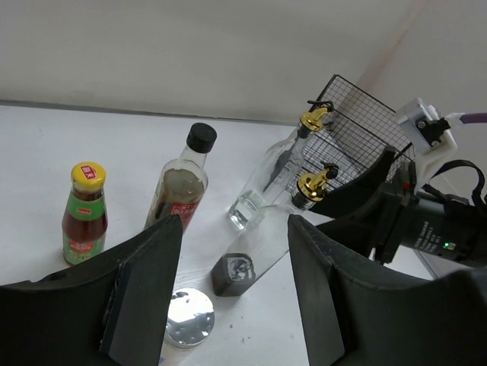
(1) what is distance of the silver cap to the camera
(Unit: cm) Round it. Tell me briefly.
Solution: 29 cm, roughly.
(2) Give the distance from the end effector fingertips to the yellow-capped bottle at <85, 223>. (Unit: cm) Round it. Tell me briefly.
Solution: Estimated at 27 cm.
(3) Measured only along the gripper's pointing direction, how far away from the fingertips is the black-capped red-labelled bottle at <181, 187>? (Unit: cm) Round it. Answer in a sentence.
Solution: It's 15 cm.
